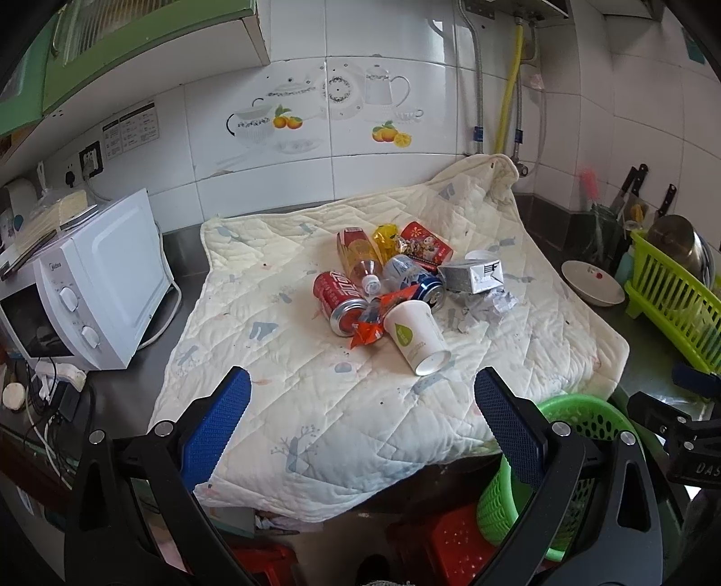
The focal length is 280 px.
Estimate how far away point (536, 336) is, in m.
0.39
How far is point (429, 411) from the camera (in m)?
0.30
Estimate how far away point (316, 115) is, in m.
0.52
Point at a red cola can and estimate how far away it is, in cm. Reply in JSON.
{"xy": [344, 302], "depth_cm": 38.0}
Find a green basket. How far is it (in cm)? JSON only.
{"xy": [586, 414], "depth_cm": 31.3}
